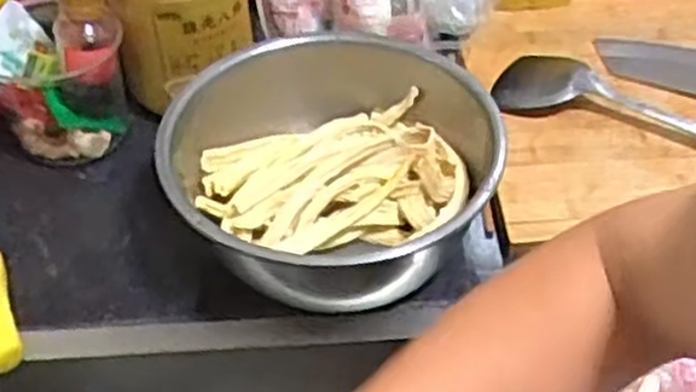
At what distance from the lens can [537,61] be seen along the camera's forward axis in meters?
0.83

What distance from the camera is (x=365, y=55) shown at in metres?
0.74

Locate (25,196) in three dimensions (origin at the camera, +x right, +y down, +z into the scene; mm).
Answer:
(-268, 0, 779)

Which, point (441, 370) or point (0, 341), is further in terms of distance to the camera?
point (0, 341)

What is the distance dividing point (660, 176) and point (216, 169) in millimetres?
370

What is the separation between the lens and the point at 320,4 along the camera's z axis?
2.668 feet

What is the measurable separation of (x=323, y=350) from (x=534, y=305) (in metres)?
0.28

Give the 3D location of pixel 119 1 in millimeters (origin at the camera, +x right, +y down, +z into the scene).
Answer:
(-179, -154, 720)

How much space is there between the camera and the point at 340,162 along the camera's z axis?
2.317 feet

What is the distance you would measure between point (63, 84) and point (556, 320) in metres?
0.50

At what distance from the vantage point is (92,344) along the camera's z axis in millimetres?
635

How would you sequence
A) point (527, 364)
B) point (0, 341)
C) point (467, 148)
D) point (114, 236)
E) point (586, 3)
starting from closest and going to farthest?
1. point (527, 364)
2. point (0, 341)
3. point (467, 148)
4. point (114, 236)
5. point (586, 3)

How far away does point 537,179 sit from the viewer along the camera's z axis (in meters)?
0.72

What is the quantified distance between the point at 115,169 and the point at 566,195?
39.2 centimetres

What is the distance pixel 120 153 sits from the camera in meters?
0.79

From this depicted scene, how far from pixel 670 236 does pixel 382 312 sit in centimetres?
32.3

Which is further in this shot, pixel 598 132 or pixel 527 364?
pixel 598 132

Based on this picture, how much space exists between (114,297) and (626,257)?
1.800ft

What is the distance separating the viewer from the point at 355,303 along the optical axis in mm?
635

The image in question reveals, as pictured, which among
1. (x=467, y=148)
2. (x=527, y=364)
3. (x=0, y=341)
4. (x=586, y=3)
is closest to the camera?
(x=527, y=364)

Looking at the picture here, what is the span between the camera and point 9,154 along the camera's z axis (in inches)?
30.31

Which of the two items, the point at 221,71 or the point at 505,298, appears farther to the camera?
the point at 221,71

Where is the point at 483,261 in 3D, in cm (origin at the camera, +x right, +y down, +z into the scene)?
(11.2, 5.4, 70.9)
